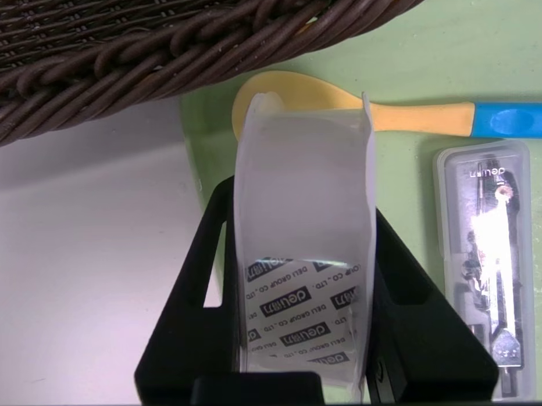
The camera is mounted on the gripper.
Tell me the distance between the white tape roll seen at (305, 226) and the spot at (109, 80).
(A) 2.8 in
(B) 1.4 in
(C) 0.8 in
A
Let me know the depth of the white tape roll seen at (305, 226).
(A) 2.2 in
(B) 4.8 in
B
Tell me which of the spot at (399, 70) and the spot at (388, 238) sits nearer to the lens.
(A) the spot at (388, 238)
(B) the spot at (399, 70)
A
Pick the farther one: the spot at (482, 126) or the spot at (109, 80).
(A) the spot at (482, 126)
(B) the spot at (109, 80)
A
